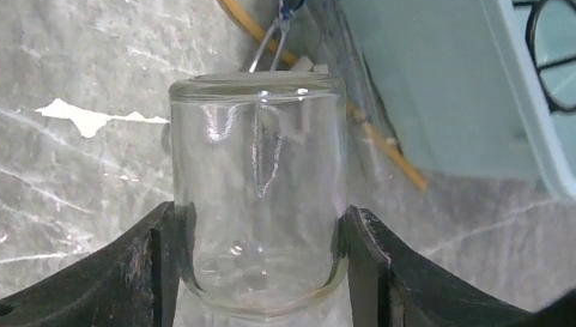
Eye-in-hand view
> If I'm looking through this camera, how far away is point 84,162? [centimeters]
Roughly 29.6 cm
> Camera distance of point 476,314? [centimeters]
Roughly 7.0 cm
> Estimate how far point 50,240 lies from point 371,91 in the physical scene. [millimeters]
Roughly 256 mm
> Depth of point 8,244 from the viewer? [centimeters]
Roughly 27.4 cm
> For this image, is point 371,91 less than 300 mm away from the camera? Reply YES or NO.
NO
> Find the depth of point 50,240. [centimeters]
Roughly 28.5 cm
